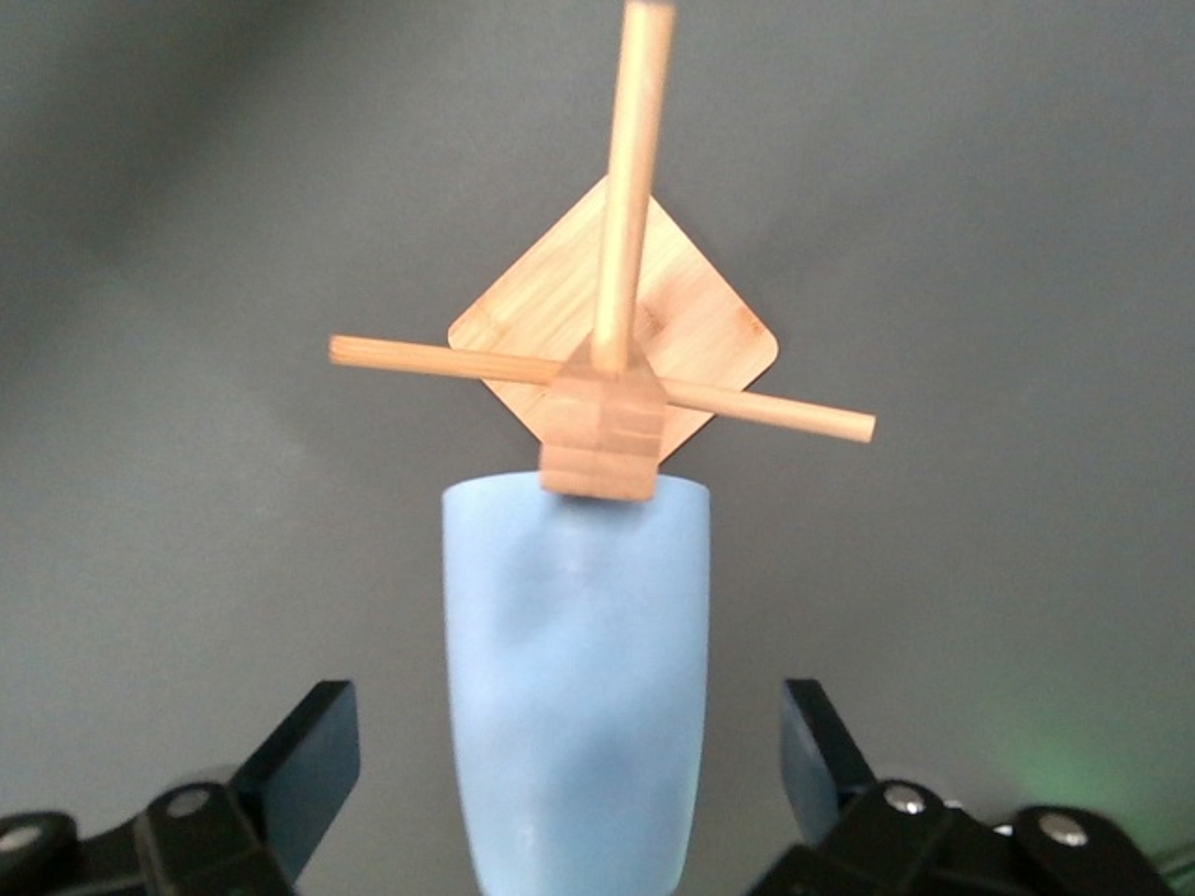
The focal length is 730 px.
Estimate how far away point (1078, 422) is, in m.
0.493
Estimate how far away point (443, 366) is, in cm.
24.9
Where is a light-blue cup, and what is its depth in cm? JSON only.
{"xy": [574, 596], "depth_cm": 17.6}
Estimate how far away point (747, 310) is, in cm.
47.0
